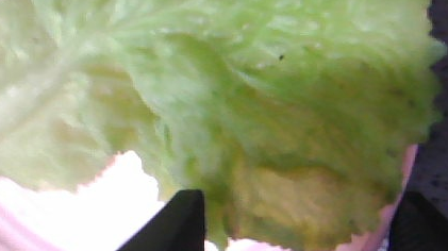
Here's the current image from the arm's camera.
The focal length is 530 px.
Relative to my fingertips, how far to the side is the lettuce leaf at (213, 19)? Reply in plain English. Estimate: 0.8 inches to the left.
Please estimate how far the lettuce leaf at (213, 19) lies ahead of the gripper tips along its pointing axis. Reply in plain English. Around 0.8 inches to go.
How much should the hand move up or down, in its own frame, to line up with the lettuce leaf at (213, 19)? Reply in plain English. Move the gripper 1.8 inches up.
